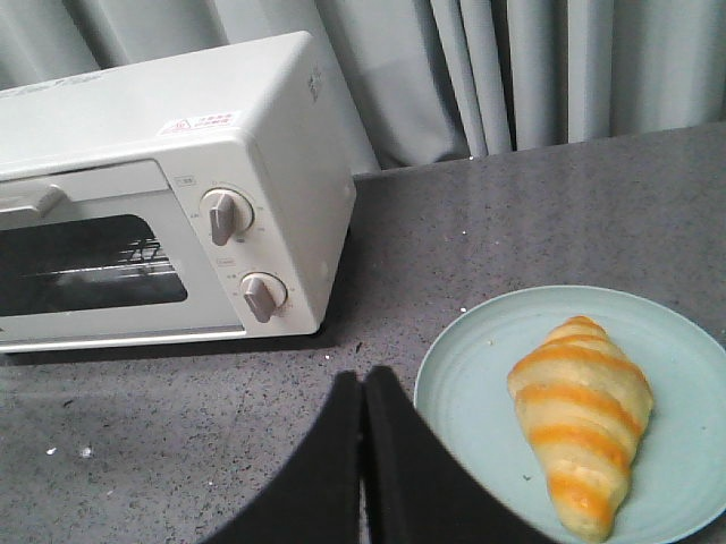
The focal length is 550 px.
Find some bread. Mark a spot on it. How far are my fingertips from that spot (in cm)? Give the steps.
Where the fingertips would meet: at (370, 410), depth ≈ 11.7 cm
Bread: at (582, 418), depth ≈ 31.8 cm
Forward = object depth − fingertip depth = 31.8 − 11.7 = 20.1 cm
Right of the fingertips ≈ 12.2 cm
Down from the fingertips ≈ 5.9 cm
Total distance = √(forward² + right² + down²) = √(20.1² + 12.2² + 5.9²) = 24.2 cm
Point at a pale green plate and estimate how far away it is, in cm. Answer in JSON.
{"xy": [477, 385], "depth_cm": 40.0}
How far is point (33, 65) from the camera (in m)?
0.676
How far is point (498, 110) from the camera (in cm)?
63.5
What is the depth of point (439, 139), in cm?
69.2
